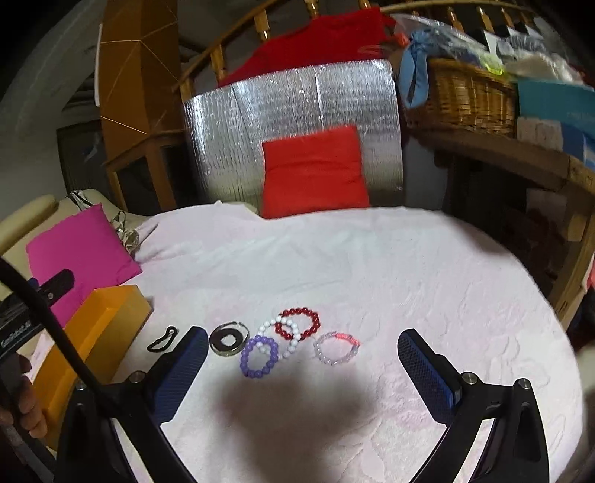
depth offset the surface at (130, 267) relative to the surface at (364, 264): 164 mm
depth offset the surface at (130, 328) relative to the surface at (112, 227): -305 mm
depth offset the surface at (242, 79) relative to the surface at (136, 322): 421 mm
